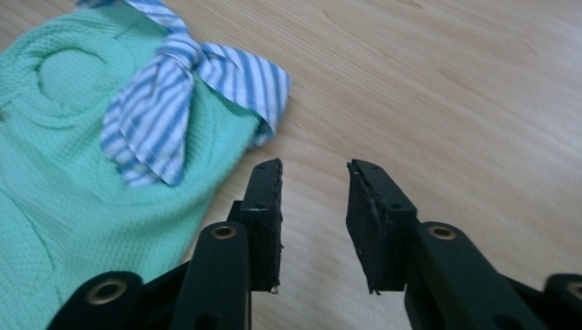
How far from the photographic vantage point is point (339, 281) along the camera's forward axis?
13.0 cm

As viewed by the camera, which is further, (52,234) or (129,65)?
(129,65)

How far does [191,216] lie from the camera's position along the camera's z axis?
0.138 m

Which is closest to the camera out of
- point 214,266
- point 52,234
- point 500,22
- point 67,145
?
point 214,266

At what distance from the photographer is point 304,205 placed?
0.145m

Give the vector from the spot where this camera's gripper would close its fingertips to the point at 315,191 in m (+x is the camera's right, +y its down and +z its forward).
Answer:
(0.004, 0.005, 0.037)

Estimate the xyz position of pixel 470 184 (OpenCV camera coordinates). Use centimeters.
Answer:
(9.4, 1.0, 15.4)

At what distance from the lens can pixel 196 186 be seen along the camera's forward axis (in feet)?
0.458

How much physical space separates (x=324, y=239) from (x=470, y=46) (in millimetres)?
170

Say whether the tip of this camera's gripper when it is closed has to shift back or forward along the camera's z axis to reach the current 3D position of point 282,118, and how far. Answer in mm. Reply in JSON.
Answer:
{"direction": "forward", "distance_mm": 56}

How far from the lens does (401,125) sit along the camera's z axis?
0.169 meters

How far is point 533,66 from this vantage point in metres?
0.195

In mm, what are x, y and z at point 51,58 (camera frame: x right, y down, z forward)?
(-144, -65, 178)

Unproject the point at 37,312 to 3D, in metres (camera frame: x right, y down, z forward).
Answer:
(-0.101, 0.059, 0.119)

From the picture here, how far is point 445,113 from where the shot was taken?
0.175m

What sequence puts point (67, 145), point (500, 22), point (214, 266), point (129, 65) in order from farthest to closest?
point (500, 22) → point (129, 65) → point (67, 145) → point (214, 266)

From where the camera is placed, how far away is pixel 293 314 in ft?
0.405

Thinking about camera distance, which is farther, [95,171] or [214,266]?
[95,171]

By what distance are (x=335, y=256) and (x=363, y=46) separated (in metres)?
0.139

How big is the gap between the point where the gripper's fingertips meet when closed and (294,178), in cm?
4.0

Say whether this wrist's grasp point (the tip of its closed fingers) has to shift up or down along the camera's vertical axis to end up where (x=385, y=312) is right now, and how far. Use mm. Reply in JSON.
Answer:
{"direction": "down", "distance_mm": 54}

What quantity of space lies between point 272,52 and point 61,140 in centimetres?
12.9

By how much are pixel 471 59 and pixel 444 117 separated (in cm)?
5.6

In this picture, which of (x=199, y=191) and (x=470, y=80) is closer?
(x=199, y=191)

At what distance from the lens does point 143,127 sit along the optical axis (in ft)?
0.464

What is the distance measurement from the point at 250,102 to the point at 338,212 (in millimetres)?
70

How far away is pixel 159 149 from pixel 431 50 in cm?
18.0
